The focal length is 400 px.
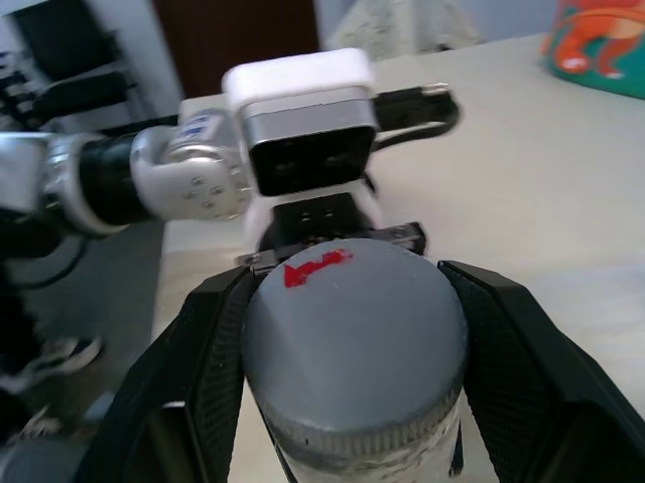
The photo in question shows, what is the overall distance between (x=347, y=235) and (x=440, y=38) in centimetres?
114.0

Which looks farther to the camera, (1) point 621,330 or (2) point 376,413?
(1) point 621,330

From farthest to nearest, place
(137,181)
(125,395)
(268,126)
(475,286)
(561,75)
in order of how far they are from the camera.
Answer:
(561,75) → (137,181) → (268,126) → (475,286) → (125,395)

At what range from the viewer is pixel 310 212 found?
0.16 m

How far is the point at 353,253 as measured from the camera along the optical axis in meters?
0.10

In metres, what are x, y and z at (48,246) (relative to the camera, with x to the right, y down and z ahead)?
(-0.168, 0.003, 0.248)

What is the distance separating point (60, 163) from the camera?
0.765 ft

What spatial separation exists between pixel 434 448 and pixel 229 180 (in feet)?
0.58

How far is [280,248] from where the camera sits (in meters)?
0.15

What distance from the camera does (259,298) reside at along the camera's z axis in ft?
0.30

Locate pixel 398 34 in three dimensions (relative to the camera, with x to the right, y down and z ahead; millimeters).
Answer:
(252, -635, 1202)

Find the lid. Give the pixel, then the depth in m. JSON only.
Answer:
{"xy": [353, 333], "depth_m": 0.079}

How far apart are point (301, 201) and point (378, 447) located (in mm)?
105

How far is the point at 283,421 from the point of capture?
0.07 m

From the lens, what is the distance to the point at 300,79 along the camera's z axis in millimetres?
117

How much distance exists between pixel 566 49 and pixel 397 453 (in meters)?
0.60

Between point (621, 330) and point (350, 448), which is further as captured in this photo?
point (621, 330)

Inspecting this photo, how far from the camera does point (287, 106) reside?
0.12 metres
